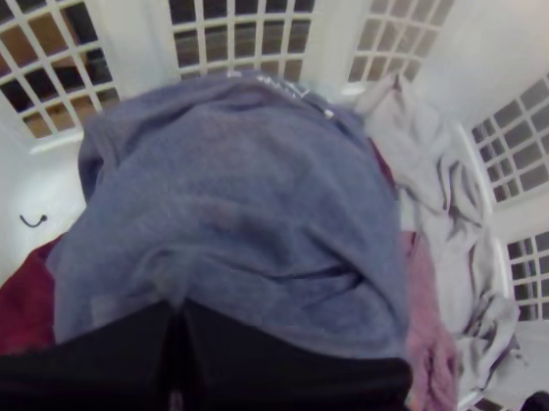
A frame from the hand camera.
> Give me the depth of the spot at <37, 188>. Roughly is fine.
24 cm
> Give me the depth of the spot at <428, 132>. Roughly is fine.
30 cm
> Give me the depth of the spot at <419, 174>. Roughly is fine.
28 cm
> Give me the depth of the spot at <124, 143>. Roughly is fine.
16 cm
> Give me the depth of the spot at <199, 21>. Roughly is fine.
19 cm
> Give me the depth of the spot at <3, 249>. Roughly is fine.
20 cm
